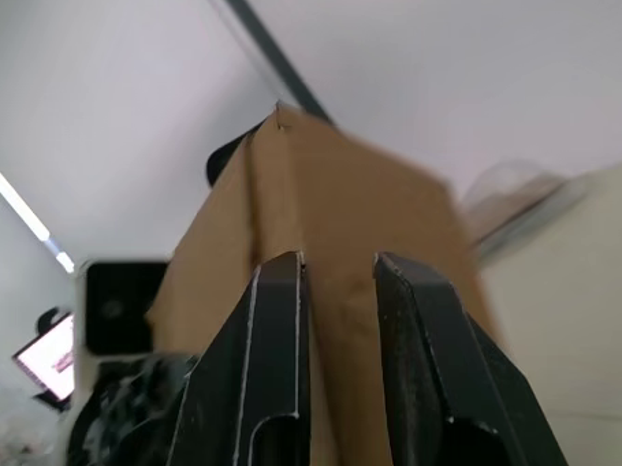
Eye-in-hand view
Of pixel (x=427, y=346) and pixel (x=285, y=62), which lies nearer to the camera? Looking at pixel (x=427, y=346) and pixel (x=285, y=62), the camera sits closer to pixel (x=427, y=346).
Determine whether the box seen at (x=320, y=249) is located at a distance greater than 7 inches from the camera. No.
Who is nearer to the camera, pixel (x=429, y=369) or pixel (x=148, y=429)? Of pixel (x=429, y=369) and pixel (x=148, y=429), the camera is closer to pixel (x=429, y=369).
Would you say pixel (x=342, y=230) is behind pixel (x=535, y=433), depth-wise, from the camera's view? Yes.
Quick one: depth of pixel (x=250, y=47)? Along the camera's viewing axis, pixel (x=250, y=47) is 43.7 inches out.
